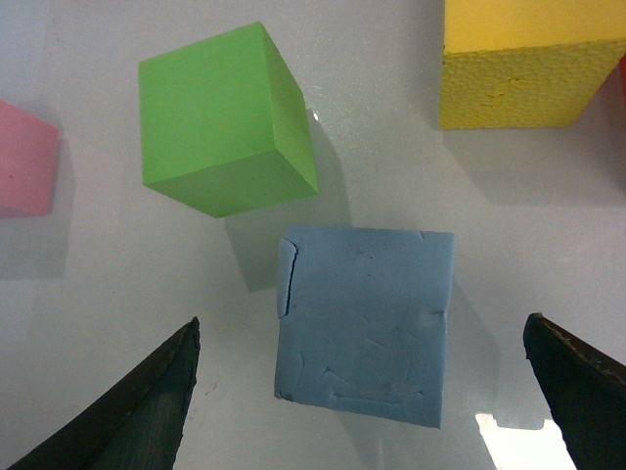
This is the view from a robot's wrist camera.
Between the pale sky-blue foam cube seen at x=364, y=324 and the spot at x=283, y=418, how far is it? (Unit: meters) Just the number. 0.103
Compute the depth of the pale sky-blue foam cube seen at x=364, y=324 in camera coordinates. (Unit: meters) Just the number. 0.125
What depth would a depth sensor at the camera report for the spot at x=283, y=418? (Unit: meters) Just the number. 0.198
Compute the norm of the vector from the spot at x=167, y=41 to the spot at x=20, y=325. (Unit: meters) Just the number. 0.211
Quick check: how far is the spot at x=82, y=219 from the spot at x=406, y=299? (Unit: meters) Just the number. 0.225
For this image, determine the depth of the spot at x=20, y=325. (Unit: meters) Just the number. 0.253
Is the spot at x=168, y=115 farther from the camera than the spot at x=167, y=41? no
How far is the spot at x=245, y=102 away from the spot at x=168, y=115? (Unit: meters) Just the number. 0.036
